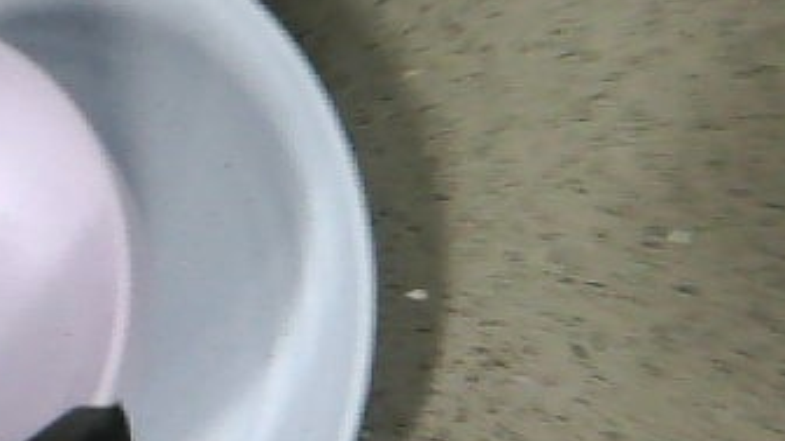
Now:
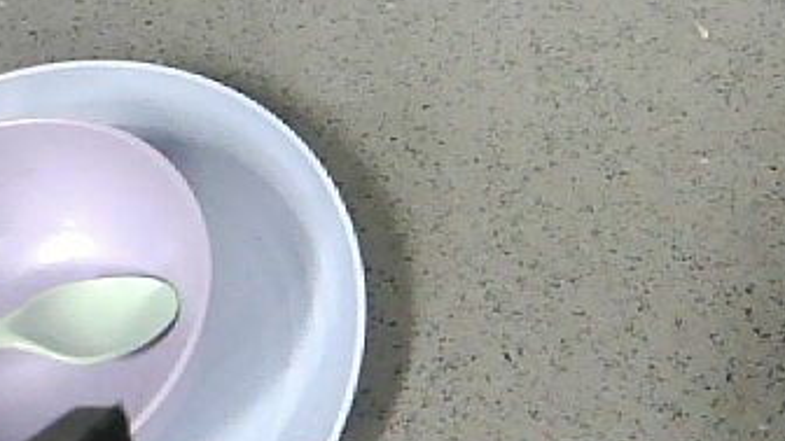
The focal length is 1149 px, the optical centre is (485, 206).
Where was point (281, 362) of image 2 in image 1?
[261, 353]
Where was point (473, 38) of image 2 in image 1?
out of view
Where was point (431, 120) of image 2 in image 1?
out of view
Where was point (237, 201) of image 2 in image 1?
[199, 106]
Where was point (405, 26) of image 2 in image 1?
out of view
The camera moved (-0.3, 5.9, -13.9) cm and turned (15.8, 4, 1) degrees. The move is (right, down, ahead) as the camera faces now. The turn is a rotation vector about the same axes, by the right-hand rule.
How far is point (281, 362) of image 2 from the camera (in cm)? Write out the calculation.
In image 1: (261, 353)
Lens distortion: small
With the camera's turn undone = (261, 353) rotated by (-15.8, -4, -1) degrees = (160, 707)
Shift in y = 707 - 362 = 345 px
Pixels from centre = 707 - 206 = 501 px
Depth = (focal length * move down - pixels from centre * move ahead) / shift = (1149 * 5.9 - 501 * (-13.9)) / 345 = (6779.1 - (-6963.9)) / 345 = 13743 / 345 = 39.8 cm
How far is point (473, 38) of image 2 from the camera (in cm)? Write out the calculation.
In image 1: out of view, so can't triangulate
Depth ≈ 47.7 cm
